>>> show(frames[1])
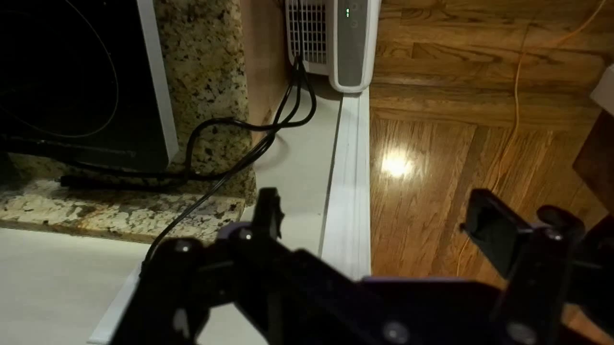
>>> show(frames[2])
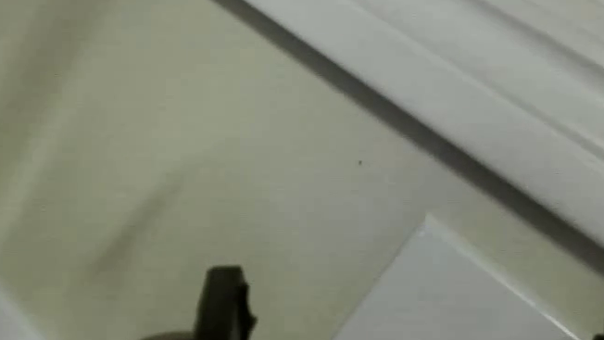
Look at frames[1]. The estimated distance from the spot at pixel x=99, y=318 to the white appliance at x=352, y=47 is 29.4 inches.
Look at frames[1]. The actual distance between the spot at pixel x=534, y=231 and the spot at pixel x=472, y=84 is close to 54.6 inches.
